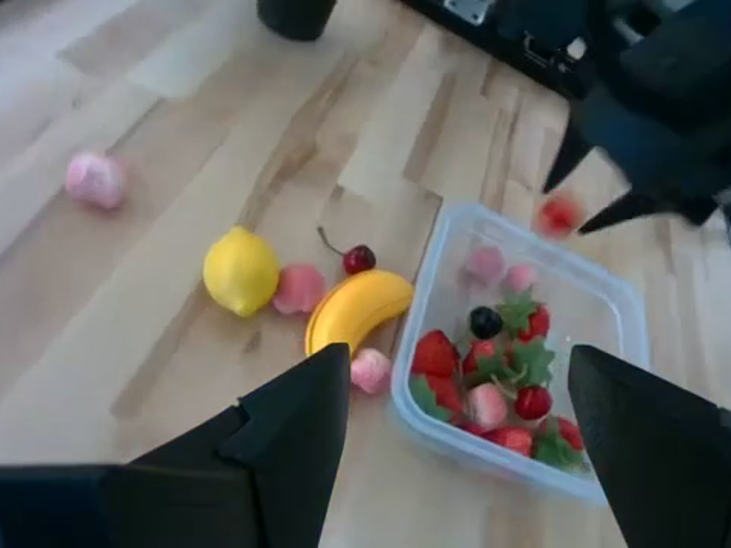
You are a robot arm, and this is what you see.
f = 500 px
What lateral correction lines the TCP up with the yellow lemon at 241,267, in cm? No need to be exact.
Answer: 11 cm left.
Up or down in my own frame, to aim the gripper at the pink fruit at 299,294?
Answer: Down.
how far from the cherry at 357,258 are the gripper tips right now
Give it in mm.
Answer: 245 mm.
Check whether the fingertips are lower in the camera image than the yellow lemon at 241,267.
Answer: Yes.
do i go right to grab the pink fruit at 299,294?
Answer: No.
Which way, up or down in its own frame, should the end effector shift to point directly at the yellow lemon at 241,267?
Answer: Down.
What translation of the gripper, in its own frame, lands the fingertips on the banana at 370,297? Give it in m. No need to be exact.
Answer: 0.04 m left, 0.06 m down, 0.20 m forward.
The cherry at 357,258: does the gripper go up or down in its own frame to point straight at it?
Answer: Down.
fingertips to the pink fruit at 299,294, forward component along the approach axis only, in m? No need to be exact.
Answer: 0.19 m.
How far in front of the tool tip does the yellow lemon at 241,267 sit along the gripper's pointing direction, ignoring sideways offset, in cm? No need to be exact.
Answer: 17 cm.
